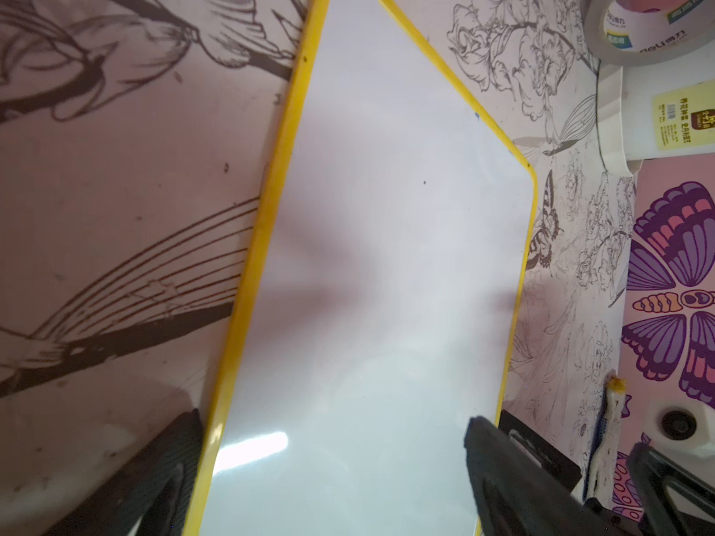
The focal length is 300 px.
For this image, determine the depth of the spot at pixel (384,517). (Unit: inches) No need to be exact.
6 inches
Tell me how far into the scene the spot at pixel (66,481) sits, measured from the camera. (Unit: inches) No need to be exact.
3 inches
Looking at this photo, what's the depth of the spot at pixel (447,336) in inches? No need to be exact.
7 inches
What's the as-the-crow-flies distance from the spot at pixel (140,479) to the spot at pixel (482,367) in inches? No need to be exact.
8 inches
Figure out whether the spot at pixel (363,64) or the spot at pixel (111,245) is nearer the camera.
the spot at pixel (111,245)
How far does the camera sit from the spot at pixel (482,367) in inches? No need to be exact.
8 inches
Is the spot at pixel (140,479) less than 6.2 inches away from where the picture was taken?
yes
